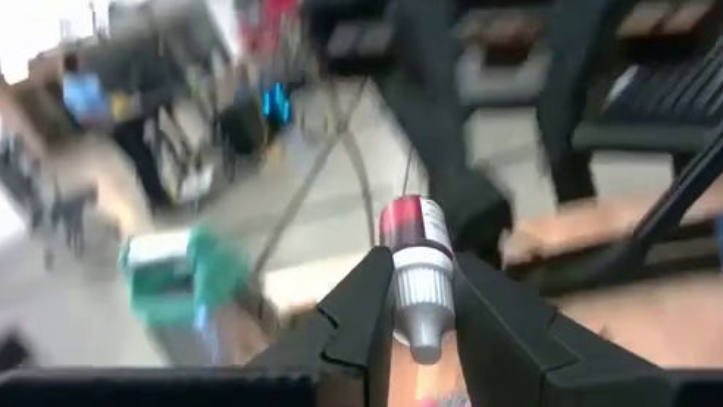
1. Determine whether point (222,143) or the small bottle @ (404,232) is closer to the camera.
the small bottle @ (404,232)
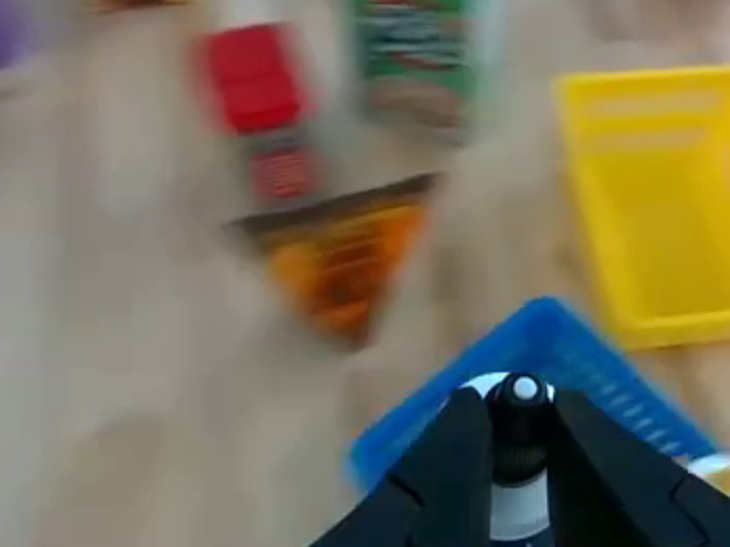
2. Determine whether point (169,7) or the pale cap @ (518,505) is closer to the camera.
the pale cap @ (518,505)
